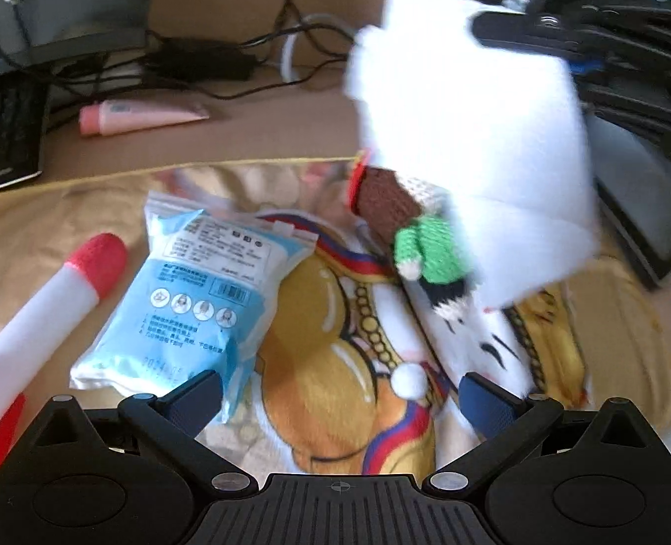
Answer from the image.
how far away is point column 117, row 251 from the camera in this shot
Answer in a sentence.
Along the camera's viewing axis, point column 117, row 251 is 7.1 inches out.
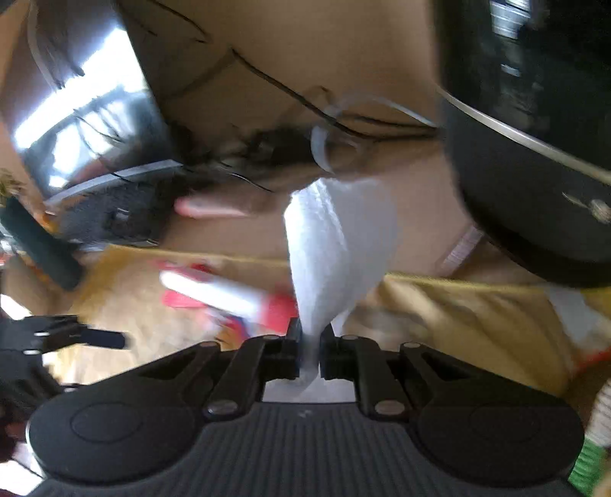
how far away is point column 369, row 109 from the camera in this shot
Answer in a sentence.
Along the camera's viewing axis, point column 369, row 109 is 11.4 inches out.
